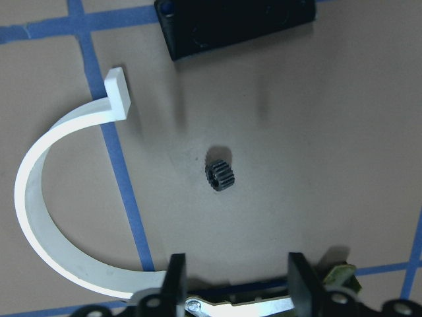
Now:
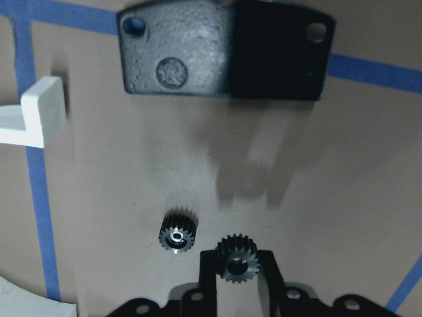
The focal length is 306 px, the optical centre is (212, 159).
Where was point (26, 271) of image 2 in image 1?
[122, 250]
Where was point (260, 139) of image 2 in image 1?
[280, 69]
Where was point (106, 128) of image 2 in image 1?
[161, 99]
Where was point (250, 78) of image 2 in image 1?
[261, 19]
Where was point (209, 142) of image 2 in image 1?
[242, 85]
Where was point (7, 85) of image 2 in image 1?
[82, 88]
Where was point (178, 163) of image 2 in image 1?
[222, 111]
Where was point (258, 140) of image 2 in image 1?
[279, 71]
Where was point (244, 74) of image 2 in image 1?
[255, 17]
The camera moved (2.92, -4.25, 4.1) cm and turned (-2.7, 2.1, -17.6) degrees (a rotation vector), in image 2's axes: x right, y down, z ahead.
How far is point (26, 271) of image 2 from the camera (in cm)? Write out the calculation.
Same point in image 1: (122, 250)
Lens distortion: small
Without the rotation = (122, 250) rotated by (2.7, -2.1, 17.6) degrees = (90, 203)
Disparity in y = 203 − 271 = -68 px
Pixels from centre = 203 − 159 = 44 px
Depth = (focal length × move down − pixels from centre × move ahead) / disparity = (306 × (-4.25) − 44 × 4.1) / (-68) = (-1300.5 − 180.4) / (-68) = -1480.9 / (-68) = 21.8 cm
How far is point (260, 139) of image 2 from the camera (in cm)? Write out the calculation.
Same point in image 1: (280, 69)
Lens distortion: small
Without the rotation = (280, 69) rotated by (2.7, -2.1, 17.6) degrees = (296, 78)
Disparity in y = 78 − 139 = -61 px
Pixels from centre = 78 − 159 = -81 px
Depth = (focal length × move down − pixels from centre × move ahead) / disparity = (306 × (-4.25) − (-81) × 4.1) / (-61) = (-1300.5 − (-332.1)) / (-61) = -968.4 / (-61) = 15.9 cm
